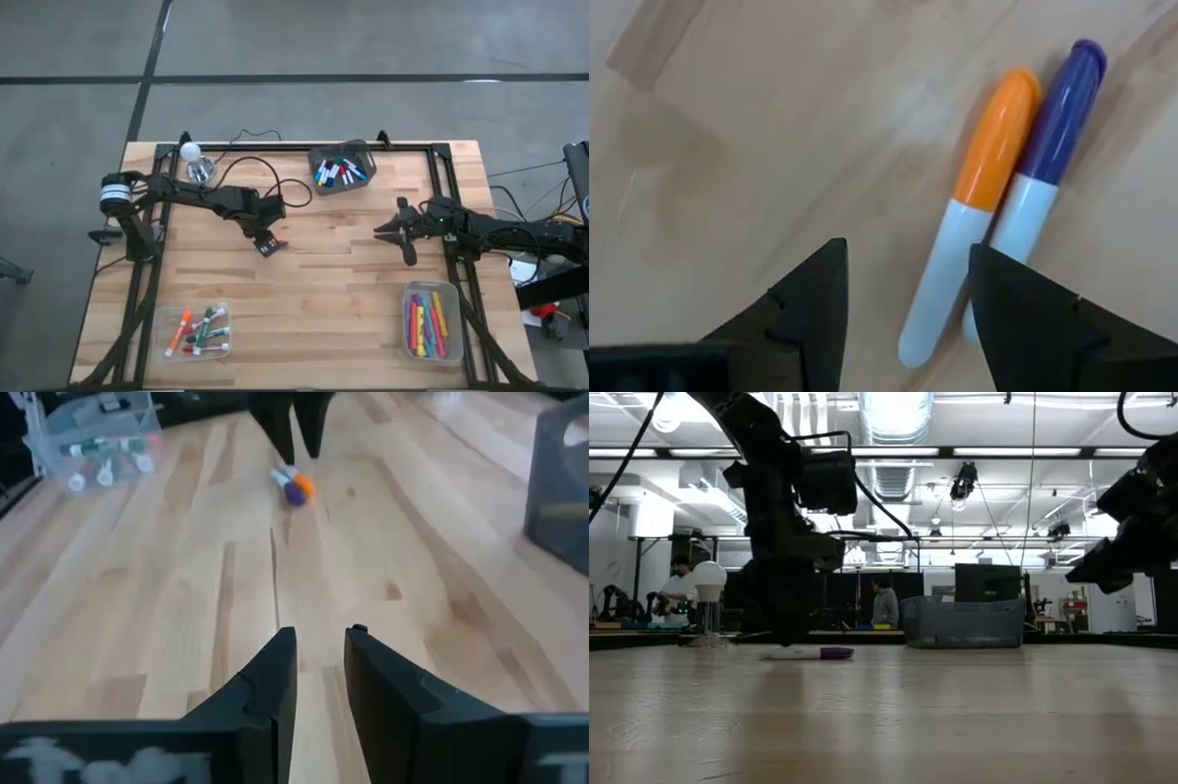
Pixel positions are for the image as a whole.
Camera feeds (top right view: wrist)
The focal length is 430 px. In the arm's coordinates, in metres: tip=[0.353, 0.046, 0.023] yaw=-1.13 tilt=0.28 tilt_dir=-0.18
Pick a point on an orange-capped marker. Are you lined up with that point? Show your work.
Orange-capped marker: pixel (970, 214)
Going straight down, the gripper lands at: (902, 246)
Gap right in the picture ≈ 0.015 m
Gap up in the picture ≈ 0.011 m
Picture right, in the arm's axes = (cos(yaw), sin(yaw)) = (cos(-1.13), sin(-1.13)) = (0.427, -0.904)
Picture up, in the arm's axes = (-sin(yaw), cos(yaw)) = (0.904, 0.427)
Move = gap right · picture right + gap up · picture up = 0.015 · (0.427, -0.904) + 0.011 · (0.904, 0.427) = (0.016, -0.009) m
Target = tip + move = (0.353, 0.046) + (0.016, -0.009) = (0.369, 0.037) m
Distance to move = √(0.016² + (-0.009)²) = 0.018 m
Lined up (within 0.02 m)? 0.018 < 0.02, so yes
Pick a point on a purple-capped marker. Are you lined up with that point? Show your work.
Purple-capped marker: pixel (1045, 155)
Going straight down, the gripper lands at: (902, 246)
Gap right in the picture ≈ 0.034 m
Gap up in the picture ≈ 0.026 m
Picture right, in the arm's axes = (cos(yaw), sin(yaw)) = (cos(-1.13), sin(-1.13)) = (0.427, -0.904)
Picture up, in the arm's axes = (-sin(yaw), cos(yaw)) = (0.904, 0.427)
Move = gap right · picture right + gap up · picture up = 0.034 · (0.427, -0.904) + 0.026 · (0.904, 0.427) = (0.038, -0.020) m
Target = tip + move = (0.353, 0.046) + (0.038, -0.020) = (0.391, 0.026) m
Distance to move = √(0.038² + (-0.020)²) = 0.043 m
Lined up (within 0.02 m)? 0.043 ≥ 0.02, so no
